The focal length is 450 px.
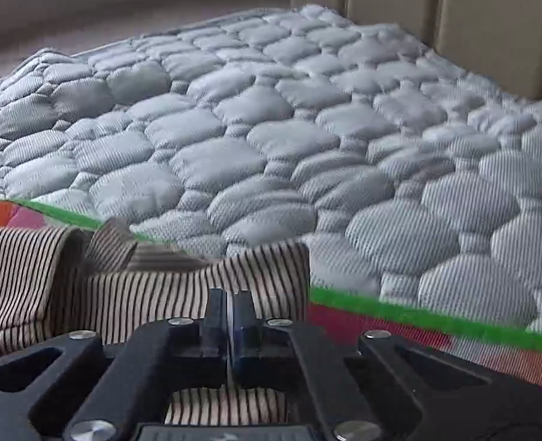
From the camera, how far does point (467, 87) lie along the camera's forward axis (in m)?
0.480

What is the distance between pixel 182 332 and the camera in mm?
95

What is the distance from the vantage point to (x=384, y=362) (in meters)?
0.078

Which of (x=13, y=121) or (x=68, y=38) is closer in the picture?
(x=13, y=121)

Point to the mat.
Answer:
(491, 364)

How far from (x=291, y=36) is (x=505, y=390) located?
596 millimetres

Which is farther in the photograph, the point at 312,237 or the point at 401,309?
the point at 312,237

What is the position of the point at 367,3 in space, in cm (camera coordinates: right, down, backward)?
(15.6, -33.3, -63.0)

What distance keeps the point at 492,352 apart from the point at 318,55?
1.432ft

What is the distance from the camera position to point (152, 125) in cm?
41.0

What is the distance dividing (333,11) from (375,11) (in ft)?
0.283

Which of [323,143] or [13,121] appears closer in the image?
[323,143]

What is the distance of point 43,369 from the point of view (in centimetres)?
7.3

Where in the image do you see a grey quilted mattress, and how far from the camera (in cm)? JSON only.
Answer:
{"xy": [281, 148], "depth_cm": 36.6}

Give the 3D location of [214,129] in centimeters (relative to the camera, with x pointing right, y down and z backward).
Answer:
(-5.0, -8.2, -39.8)

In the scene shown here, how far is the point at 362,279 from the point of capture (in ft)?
0.872

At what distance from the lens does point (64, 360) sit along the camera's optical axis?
0.072 meters

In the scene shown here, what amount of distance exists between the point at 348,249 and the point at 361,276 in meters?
0.026

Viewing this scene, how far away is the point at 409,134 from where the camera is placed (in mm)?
391
